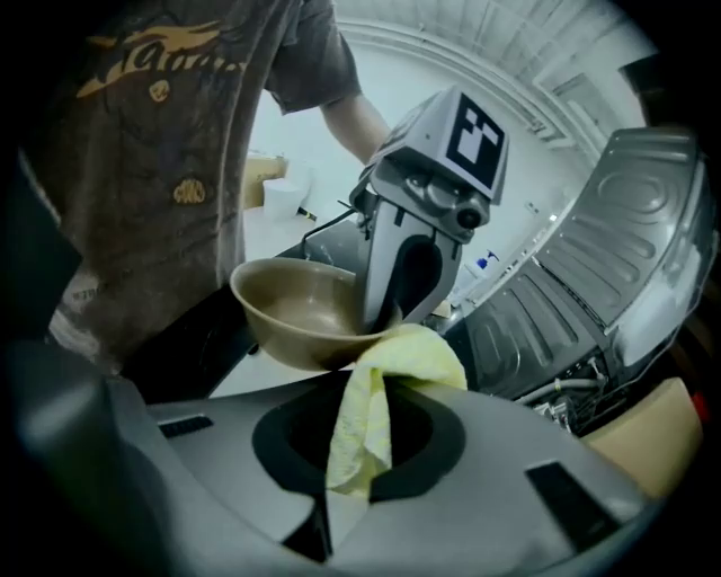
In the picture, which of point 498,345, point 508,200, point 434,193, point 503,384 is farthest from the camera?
point 508,200

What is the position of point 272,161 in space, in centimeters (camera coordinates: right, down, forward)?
(-121.0, -167.7, 184.8)

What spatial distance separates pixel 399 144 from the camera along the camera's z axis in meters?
0.078

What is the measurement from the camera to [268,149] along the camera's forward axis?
1943 millimetres

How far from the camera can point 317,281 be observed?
15.2cm

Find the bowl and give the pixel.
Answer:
(299, 311)

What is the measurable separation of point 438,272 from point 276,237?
2.157m

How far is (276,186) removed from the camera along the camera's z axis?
1.854 metres

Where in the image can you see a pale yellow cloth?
(371, 394)

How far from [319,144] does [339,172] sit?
1.590ft

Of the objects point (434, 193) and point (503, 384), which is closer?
point (434, 193)

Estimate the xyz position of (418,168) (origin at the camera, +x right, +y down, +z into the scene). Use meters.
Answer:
(0.038, -0.078, 0.097)

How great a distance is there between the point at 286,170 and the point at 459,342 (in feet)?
8.919

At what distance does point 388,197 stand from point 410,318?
90 millimetres

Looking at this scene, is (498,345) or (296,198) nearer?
(498,345)

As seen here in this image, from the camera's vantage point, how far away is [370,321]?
118 millimetres

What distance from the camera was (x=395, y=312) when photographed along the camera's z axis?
0.381ft

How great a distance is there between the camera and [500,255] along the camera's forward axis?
174.9 cm

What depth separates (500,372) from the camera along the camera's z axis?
467 millimetres
